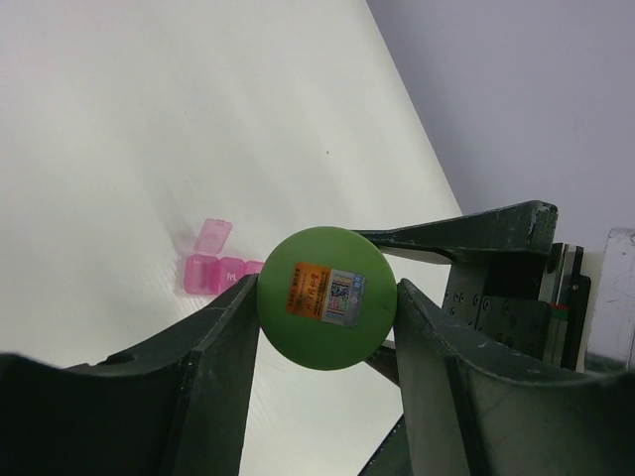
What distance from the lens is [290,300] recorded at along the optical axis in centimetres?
12.9

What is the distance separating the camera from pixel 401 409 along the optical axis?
537mm

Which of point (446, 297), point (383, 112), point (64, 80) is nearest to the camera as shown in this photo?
point (446, 297)

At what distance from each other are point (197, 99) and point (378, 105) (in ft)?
1.050

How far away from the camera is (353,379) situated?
1.621 feet

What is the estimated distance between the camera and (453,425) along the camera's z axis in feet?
0.241

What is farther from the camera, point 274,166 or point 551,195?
point 551,195

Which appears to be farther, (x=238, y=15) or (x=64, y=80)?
(x=238, y=15)

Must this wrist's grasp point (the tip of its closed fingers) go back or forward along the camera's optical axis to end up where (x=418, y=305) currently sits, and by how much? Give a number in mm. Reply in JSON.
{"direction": "back", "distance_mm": 38}

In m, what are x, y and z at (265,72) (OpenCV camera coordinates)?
(-0.075, -0.218, 0.508)

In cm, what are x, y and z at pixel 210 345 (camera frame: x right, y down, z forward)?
(-2.5, 2.4, 8.5)

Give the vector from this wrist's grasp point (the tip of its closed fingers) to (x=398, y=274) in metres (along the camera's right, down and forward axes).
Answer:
(0.114, 0.035, 0.439)

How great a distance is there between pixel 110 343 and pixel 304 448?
0.782 feet

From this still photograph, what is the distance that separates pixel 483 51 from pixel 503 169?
0.207 m

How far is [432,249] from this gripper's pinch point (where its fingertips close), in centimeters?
6.8

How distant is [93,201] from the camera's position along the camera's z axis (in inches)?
13.76

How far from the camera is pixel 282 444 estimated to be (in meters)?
0.416

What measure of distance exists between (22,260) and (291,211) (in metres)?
0.275

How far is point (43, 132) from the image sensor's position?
0.336m

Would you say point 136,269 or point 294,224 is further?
point 294,224

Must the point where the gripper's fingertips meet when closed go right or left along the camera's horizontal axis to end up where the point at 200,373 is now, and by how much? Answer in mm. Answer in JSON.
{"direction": "left", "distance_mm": 26}

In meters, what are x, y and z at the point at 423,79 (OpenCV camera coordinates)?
(0.191, -0.302, 0.733)

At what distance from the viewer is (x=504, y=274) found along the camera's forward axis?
183 millimetres

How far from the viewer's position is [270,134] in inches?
19.39

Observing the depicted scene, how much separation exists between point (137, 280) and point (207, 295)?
2.71 inches

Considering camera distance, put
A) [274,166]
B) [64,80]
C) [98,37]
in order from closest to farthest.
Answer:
[64,80]
[98,37]
[274,166]

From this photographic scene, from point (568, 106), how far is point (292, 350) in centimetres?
66.0
